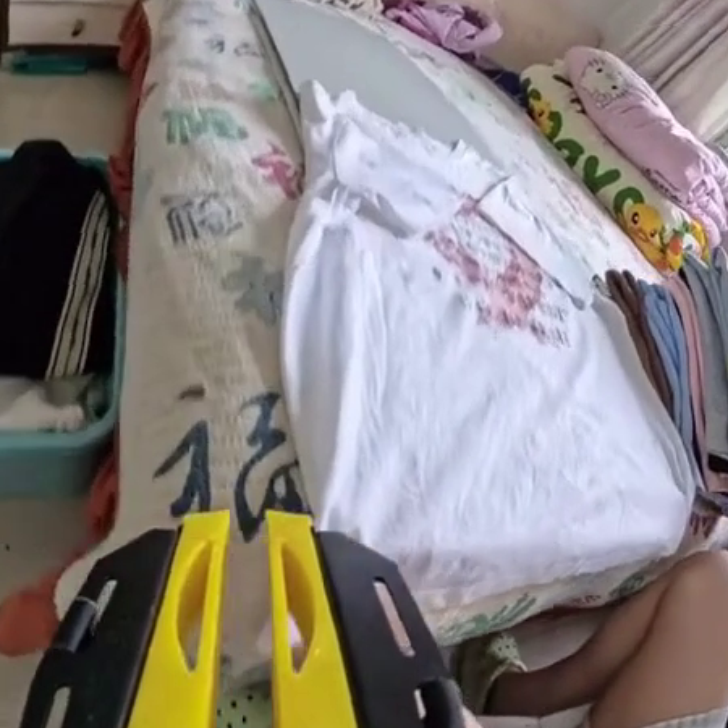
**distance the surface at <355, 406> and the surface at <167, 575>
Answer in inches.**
9.7 in

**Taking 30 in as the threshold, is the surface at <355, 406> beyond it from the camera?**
no

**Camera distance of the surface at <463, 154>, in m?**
0.873 m

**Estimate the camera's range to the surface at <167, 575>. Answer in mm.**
83 mm

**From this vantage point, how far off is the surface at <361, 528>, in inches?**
11.1 in

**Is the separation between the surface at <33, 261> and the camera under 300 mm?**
no

